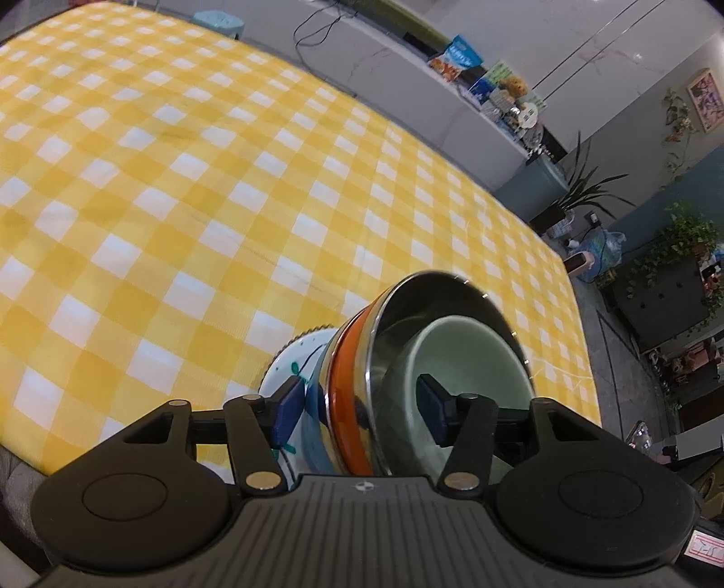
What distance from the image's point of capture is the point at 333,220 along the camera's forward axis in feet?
0.981

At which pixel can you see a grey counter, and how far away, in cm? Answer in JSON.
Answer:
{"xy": [407, 59], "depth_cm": 119.7}

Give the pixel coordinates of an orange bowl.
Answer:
[349, 376]

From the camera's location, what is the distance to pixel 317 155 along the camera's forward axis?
0.332 m

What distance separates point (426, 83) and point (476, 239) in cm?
123.3

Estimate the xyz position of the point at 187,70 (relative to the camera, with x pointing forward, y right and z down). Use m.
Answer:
(0.285, -0.206, -0.272)

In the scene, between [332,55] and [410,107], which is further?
[410,107]

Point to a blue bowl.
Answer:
[315, 407]

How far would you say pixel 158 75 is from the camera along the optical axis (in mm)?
257

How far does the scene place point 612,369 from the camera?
1738mm

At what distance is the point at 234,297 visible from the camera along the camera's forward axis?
0.213 m

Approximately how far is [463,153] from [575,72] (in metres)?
0.834

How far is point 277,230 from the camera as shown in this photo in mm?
258

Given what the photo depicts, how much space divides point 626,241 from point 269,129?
2.585m

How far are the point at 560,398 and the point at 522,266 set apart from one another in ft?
0.714

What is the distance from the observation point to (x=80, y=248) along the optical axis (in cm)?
15.9

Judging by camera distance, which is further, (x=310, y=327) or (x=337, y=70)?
(x=337, y=70)

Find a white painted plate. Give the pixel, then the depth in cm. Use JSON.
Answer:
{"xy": [294, 358], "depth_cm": 20.6}

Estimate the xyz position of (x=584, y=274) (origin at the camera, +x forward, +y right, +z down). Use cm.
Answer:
(191.3, 148.7, -18.8)

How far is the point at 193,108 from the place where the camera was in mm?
266

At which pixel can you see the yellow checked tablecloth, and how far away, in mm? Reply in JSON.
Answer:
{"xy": [181, 181], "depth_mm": 226}

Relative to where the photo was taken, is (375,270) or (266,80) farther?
(266,80)

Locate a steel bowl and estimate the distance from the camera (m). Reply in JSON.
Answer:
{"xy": [435, 294], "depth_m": 0.168}
